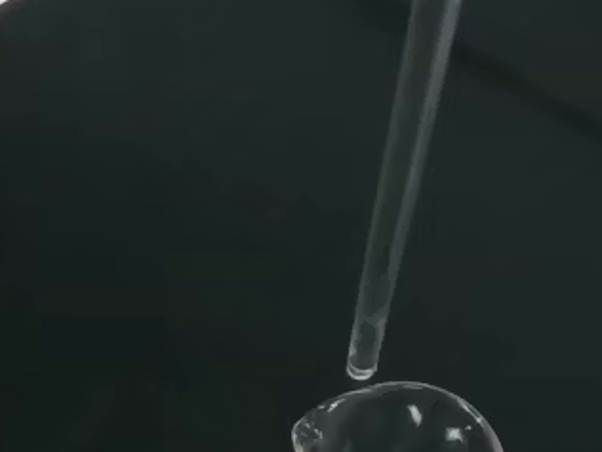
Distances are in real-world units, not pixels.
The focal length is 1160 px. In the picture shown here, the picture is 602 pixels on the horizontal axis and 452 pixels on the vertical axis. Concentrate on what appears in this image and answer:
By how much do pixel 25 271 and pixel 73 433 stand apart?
0.295ft

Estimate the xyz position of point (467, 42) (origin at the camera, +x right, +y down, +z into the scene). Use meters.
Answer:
(0.098, -0.108, 0.674)

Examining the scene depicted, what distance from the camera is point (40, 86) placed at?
0.634m

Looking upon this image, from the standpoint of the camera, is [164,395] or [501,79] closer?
[164,395]

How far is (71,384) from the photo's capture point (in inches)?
20.43

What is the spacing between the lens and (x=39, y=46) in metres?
0.653

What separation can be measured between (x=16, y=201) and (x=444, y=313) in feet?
0.703

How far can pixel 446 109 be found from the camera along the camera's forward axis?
636mm

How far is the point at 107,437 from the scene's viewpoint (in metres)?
0.504

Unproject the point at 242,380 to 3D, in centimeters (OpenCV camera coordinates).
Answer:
(-2.5, 6.8, 52.3)

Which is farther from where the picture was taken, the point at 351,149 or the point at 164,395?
the point at 351,149

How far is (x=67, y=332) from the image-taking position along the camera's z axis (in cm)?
53.6

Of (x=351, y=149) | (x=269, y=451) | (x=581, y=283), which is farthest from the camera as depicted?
(x=351, y=149)

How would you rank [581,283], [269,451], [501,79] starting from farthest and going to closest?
[501,79]
[581,283]
[269,451]

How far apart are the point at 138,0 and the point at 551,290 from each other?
0.296 meters

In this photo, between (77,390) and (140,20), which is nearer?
(77,390)

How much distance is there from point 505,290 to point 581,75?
16.9cm

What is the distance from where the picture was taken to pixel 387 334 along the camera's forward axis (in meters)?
0.541

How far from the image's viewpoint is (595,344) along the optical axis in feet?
1.780

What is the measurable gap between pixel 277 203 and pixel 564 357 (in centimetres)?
16.2

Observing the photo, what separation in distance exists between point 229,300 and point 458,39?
0.750 ft

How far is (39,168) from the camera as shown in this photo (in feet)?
1.957

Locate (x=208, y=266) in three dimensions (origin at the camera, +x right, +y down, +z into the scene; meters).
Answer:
(-0.044, 0.019, 0.562)
